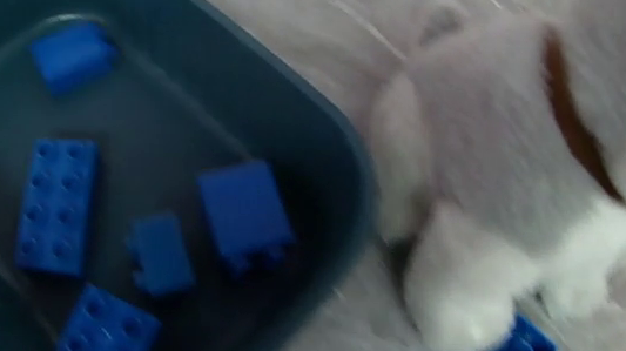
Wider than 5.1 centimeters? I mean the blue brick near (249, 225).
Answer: No
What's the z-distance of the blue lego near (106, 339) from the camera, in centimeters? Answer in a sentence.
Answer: The blue lego near (106, 339) sits 16.5 centimeters from the camera.
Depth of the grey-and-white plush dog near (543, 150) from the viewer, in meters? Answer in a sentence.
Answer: In this image, the depth of the grey-and-white plush dog near (543, 150) is roughly 0.147 meters.
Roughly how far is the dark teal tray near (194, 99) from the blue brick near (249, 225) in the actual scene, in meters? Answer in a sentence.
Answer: Measured in 3D, the distance from the dark teal tray near (194, 99) to the blue brick near (249, 225) is 0.087 meters.
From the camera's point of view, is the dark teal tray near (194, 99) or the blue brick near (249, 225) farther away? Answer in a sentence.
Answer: Of the blue brick near (249, 225) and the dark teal tray near (194, 99), the one with the larger depth is the dark teal tray.
